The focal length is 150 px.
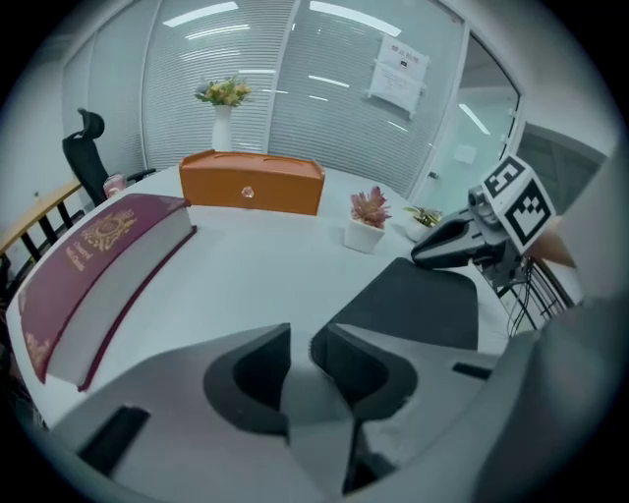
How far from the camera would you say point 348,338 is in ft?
0.270

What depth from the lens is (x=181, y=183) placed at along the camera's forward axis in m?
0.186

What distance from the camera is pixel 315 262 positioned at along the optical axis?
0.177m

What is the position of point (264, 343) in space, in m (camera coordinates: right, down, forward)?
(-0.026, 0.050, 0.071)

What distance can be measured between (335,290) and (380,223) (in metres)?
0.109

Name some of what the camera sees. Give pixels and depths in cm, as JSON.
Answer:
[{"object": "mat", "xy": [418, 305], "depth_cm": 14.6}]

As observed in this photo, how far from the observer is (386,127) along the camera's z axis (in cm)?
72.3

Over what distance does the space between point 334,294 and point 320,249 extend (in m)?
0.071

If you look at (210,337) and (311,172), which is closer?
(210,337)

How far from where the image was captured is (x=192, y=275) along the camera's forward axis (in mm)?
123

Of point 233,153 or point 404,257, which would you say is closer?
point 404,257

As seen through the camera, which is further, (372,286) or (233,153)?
(233,153)

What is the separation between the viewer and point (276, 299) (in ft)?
0.426

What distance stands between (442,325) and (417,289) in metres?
0.054

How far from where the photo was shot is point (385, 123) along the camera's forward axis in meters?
0.707

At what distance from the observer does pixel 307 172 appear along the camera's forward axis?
0.771ft

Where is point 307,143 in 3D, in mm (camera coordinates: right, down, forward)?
(-34, -677, 810)

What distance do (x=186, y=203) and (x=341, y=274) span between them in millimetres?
201
